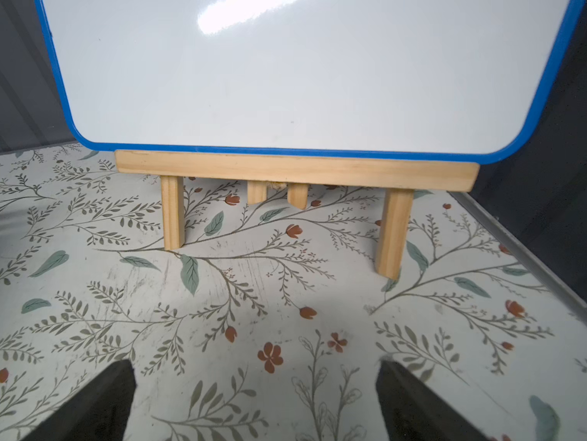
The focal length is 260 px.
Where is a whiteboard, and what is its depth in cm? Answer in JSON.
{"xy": [299, 80], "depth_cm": 13.8}
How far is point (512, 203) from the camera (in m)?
0.267
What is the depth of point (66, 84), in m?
0.170
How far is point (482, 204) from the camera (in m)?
0.302
